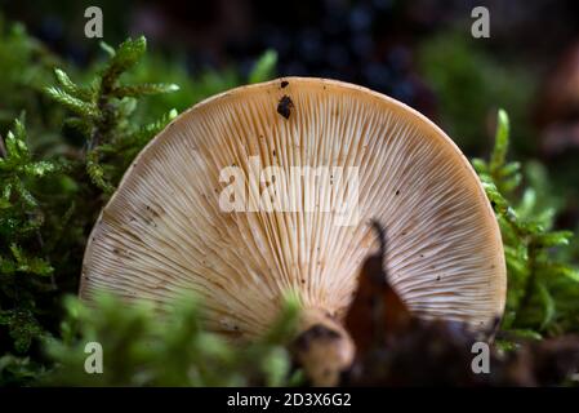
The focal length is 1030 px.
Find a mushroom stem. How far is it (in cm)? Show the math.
Pixel: (323, 347)
Endpoints: (312, 309), (333, 385)
Span in pixels = sqrt((333 - 312)^2 + (385 - 309)^2) = 79 px
Actual span: about 1.3 cm
Distance = focal length * actual span / span in pixels = 1030 * 1.3 / 79 = 16.9 cm
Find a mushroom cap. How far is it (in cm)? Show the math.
Pixel: (301, 244)
Endpoints: (103, 209), (494, 217)
Span in pixels = sqrt((494 - 103)^2 + (217 - 209)^2) = 391 px
Actual span: about 7.2 cm
Distance = focal length * actual span / span in pixels = 1030 * 7.2 / 391 = 19.0 cm
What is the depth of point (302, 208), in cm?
18.7
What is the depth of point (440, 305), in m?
0.196
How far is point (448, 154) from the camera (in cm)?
18.6
